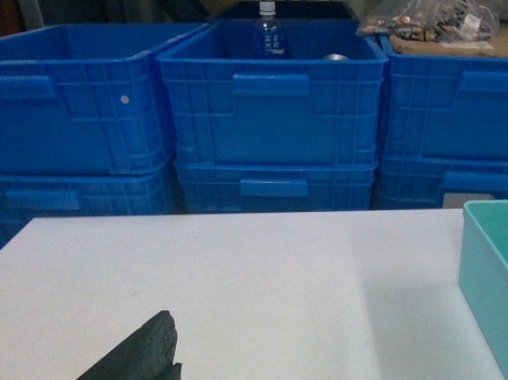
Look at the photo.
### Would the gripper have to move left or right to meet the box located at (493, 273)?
right

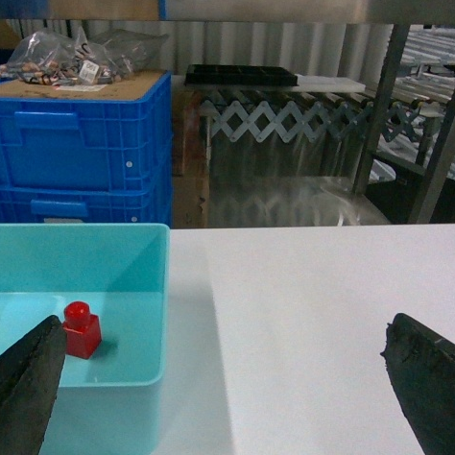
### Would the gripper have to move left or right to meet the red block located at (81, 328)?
left

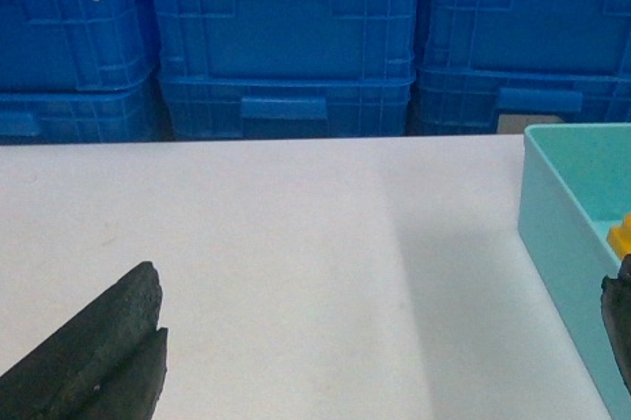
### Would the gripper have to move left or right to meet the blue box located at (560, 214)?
right

